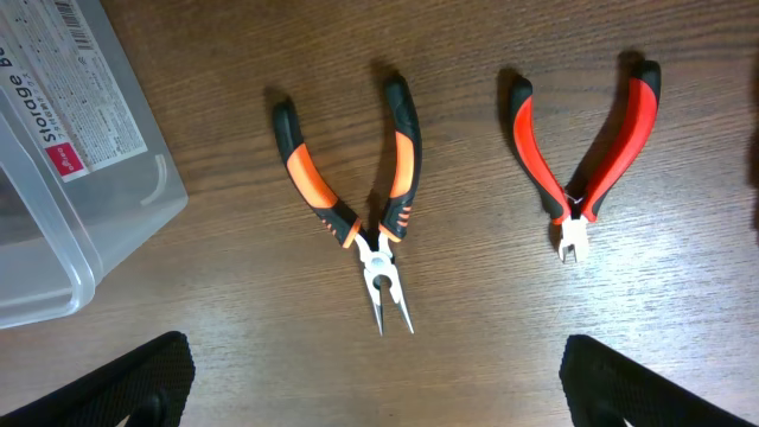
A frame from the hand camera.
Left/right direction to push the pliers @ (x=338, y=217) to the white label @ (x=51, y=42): left.
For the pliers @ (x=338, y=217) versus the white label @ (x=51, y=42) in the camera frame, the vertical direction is down.
